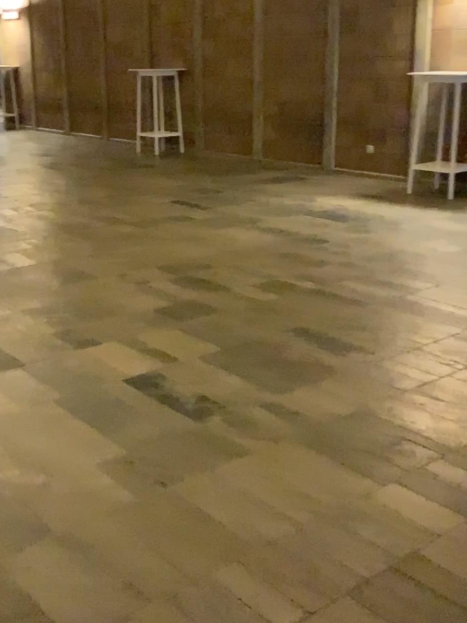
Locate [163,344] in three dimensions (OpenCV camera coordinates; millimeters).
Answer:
(-356, 169, 4201)

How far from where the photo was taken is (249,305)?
479cm

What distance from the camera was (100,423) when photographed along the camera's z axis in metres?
3.38

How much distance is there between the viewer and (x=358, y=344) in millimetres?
4257

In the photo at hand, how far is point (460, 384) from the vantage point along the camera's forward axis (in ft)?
12.5

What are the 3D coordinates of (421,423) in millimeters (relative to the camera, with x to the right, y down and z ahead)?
(753, 447, 3445)

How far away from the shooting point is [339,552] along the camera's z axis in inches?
102

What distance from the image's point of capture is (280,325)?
4.50 meters

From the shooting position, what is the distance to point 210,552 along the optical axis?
2.57m

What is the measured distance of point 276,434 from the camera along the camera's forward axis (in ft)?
10.9

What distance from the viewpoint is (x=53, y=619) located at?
225 cm

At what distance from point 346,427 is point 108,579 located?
4.28 feet

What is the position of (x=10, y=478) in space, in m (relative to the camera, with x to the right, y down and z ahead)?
(-0.79, 0.59, 2.94)
